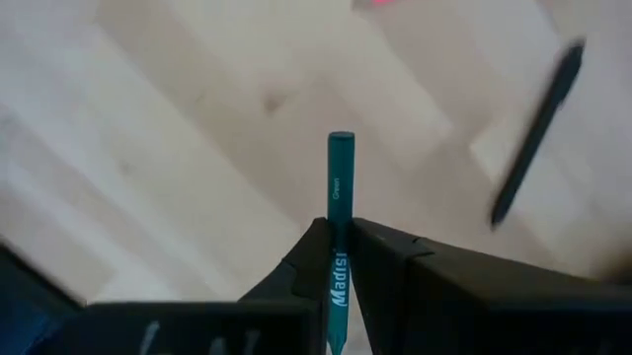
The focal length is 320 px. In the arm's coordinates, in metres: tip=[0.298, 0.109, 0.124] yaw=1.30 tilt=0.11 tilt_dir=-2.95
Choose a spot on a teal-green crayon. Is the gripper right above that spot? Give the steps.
Teal-green crayon: at (341, 187)
Spot straight below the gripper: (337, 155)
Offset right in the image ≈ -0.001 m
Offset up in the image ≈ 0.016 m, after correcting for the viewing angle (in raw pixels, the point is below the landing spot)
Image right, in the arm's axes = (cos(yaw), sin(yaw)) = (cos(1.30), sin(1.30)) = (0.267, 0.964)
Image up, in the arm's axes = (-sin(yaw), cos(yaw)) = (-0.964, 0.267)
Move = offset right × image right + offset up × image up = -0.001 × (0.267, 0.964) + 0.016 × (-0.964, 0.267) = (-0.016, 0.003) m
Target = tip + move = (0.298, 0.109) + (-0.016, 0.003) = (0.282, 0.112) m
Distance to move = √((-0.016)² + 0.003²) = 0.016 m
Lined up (within 0.02 m)? 0.016 < 0.02, so yes
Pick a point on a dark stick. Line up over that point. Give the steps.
Dark stick: at (538, 133)
Spot straight below the gripper: (337, 155)
Offset right in the image ≈ 0.151 m
Offset up in the image ≈ 0.018 m
Image right, in the arm's axes = (cos(yaw), sin(yaw)) = (cos(1.30), sin(1.30)) = (0.267, 0.964)
Image up, in the arm's axes = (-sin(yaw), cos(yaw)) = (-0.964, 0.267)
Move = offset right × image right + offset up × image up = 0.151 × (0.267, 0.964) + 0.018 × (-0.964, 0.267) = (0.023, 0.150) m
Target = tip + move = (0.298, 0.109) + (0.023, 0.150) = (0.321, 0.259) m
Distance to move = √(0.023² + 0.150²) = 0.152 m
Already lined up (within 0.02 m)? 0.152 ≥ 0.02, so no
